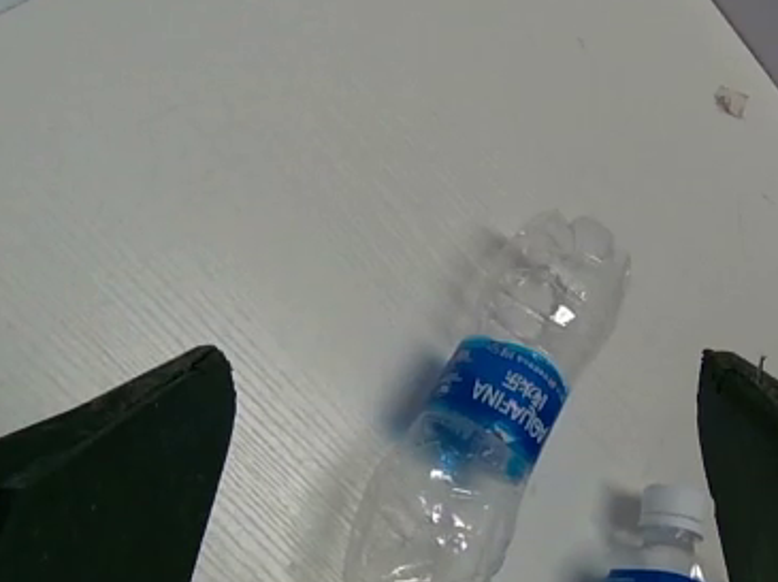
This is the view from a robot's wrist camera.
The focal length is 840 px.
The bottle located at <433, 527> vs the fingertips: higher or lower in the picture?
In the picture, the bottle located at <433, 527> appears lower than the fingertips.
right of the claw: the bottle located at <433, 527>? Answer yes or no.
no
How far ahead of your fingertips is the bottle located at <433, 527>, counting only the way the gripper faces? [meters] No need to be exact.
0.05 m along the approach axis.
